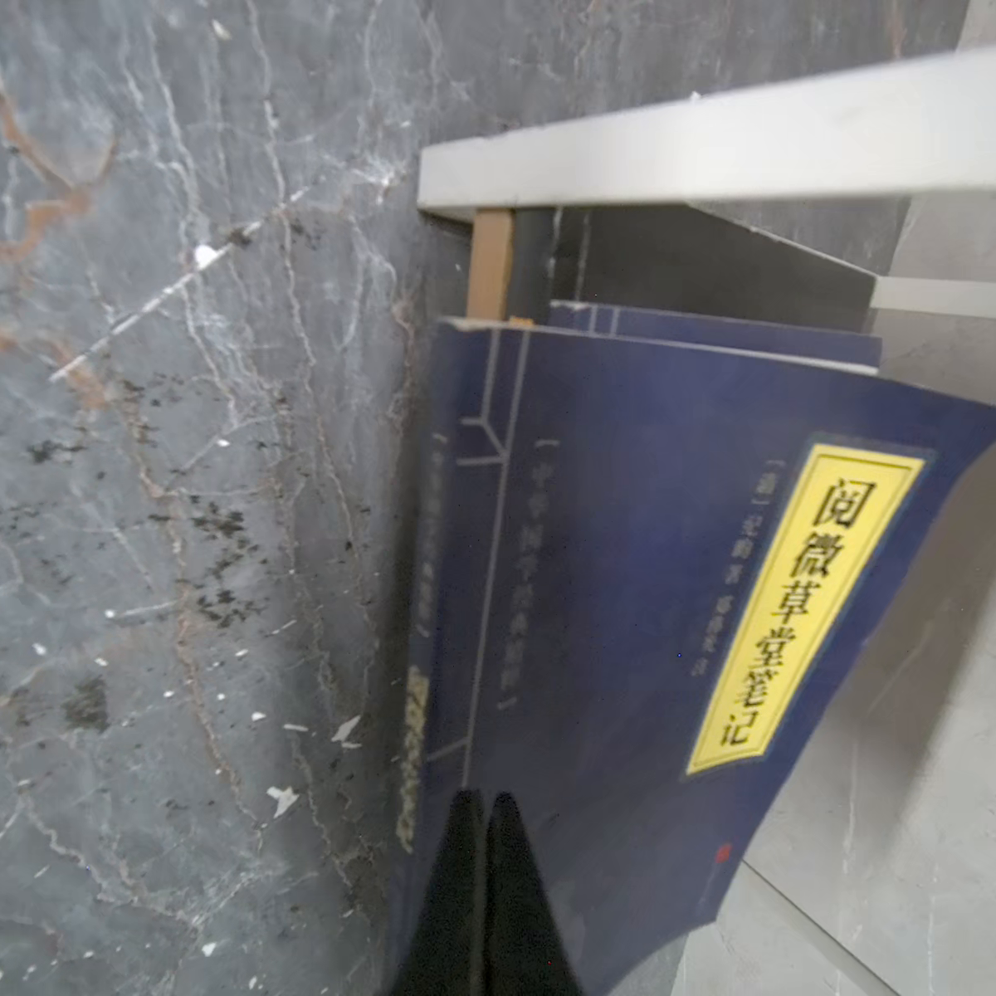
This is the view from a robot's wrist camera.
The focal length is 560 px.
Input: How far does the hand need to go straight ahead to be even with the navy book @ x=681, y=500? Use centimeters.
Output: 3.8 cm
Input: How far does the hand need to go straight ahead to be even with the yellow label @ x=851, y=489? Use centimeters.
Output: 5.5 cm
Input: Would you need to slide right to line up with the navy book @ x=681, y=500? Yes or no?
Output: yes
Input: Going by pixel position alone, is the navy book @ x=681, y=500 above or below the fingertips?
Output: above
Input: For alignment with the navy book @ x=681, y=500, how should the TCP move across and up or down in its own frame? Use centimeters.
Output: right: 4.0 cm, then up: 3.7 cm
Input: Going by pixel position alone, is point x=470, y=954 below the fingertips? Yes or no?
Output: yes
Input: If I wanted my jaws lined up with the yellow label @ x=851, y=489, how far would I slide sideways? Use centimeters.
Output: right: 8.7 cm
